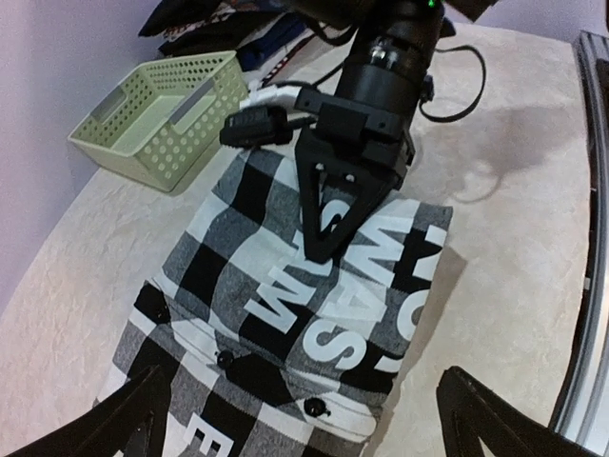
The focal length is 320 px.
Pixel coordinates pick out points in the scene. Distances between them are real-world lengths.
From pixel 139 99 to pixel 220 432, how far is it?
604 mm

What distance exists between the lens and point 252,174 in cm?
23.2

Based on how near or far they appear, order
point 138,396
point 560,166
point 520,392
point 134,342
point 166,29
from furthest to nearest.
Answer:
1. point 166,29
2. point 560,166
3. point 134,342
4. point 520,392
5. point 138,396

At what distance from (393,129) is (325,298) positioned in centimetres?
11.0

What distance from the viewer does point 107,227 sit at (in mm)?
405

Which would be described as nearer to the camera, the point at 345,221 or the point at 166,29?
the point at 345,221

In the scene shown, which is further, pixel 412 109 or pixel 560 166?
pixel 560 166

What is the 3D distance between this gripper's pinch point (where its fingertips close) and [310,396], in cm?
9.5

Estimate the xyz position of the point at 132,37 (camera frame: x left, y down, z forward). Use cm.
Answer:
(33.2, -36.3, 50.4)

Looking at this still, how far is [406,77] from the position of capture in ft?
0.585

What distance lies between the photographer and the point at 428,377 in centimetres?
19.4

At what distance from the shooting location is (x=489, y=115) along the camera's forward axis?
305 millimetres

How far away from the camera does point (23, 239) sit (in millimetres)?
437

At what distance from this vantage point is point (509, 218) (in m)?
0.237

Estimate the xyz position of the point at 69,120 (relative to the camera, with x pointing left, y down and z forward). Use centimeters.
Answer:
(41.9, -18.5, 46.1)

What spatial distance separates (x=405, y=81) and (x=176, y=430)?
0.902ft

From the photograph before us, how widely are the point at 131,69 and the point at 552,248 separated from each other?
70.6 cm

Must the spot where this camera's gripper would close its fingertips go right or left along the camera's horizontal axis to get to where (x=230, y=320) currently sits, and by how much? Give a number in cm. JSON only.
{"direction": "left", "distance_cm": 5.0}

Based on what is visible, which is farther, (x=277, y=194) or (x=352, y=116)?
(x=277, y=194)

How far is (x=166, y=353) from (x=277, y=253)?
113 mm

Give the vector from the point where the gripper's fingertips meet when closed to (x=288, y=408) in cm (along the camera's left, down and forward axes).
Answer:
(0.8, 5.8, 8.0)

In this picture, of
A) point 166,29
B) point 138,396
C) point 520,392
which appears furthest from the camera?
point 166,29

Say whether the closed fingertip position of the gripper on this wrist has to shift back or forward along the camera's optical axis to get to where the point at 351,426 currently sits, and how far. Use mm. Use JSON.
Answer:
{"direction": "forward", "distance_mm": 66}

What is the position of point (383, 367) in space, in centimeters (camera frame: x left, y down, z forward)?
(-4.6, 8.3, 17.0)

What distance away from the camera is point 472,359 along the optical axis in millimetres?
191

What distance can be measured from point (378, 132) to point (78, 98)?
1.853ft

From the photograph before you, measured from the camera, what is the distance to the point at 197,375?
199mm
